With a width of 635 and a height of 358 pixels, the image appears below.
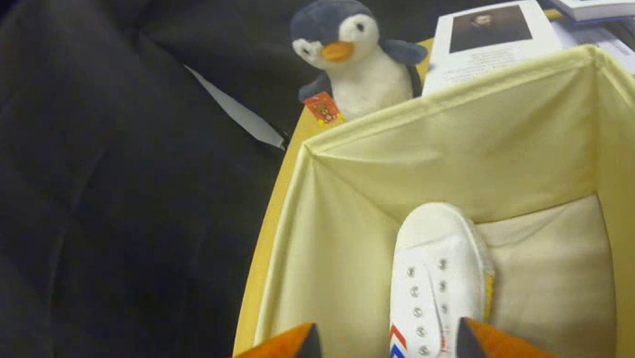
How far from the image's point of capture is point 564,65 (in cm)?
10.4

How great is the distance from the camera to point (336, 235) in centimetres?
20.7

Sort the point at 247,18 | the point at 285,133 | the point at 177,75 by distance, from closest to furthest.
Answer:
the point at 247,18 → the point at 177,75 → the point at 285,133

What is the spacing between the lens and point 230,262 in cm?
86.9

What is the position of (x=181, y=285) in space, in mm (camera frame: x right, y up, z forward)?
(-399, -319, 749)

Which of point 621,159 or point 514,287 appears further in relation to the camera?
point 514,287

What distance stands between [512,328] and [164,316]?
2.734 ft

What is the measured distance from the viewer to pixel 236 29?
709 millimetres

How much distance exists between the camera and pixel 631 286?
3.71 inches

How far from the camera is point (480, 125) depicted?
6.04 inches

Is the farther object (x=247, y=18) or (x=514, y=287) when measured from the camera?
(x=247, y=18)

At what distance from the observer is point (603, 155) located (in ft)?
0.427

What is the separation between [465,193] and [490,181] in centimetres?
2.5

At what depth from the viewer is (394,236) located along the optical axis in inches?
10.18

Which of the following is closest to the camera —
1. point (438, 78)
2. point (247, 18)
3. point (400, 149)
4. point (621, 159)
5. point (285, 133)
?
point (621, 159)

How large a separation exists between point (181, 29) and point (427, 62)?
0.720m

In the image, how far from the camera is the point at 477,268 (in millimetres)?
171

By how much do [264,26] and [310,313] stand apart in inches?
30.20

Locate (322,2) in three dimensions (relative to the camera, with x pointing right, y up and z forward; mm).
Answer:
(-9, 241, 307)

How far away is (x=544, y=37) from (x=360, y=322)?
39.4 cm

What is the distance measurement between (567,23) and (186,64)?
37.75 inches

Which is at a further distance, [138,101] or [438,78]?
[138,101]

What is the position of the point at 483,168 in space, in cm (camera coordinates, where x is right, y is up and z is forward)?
(10.9, 1.0, 18.1)
